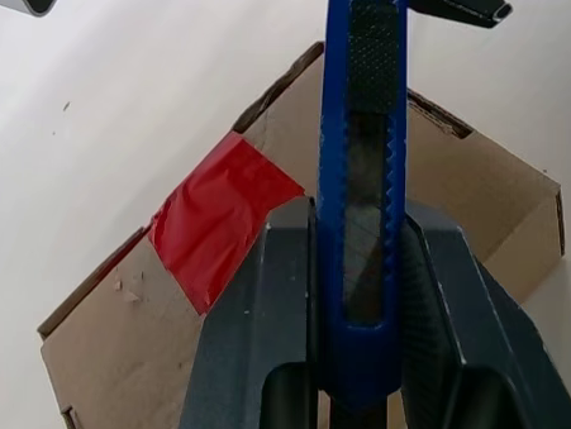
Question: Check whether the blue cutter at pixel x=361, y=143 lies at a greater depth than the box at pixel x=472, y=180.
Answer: Nope

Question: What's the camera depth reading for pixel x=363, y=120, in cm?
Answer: 8.6

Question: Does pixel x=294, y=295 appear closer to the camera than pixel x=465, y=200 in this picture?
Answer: Yep

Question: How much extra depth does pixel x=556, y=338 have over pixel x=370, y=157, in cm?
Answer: 8.0

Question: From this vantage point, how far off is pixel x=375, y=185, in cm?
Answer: 8.2

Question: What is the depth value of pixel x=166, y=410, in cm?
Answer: 15.1

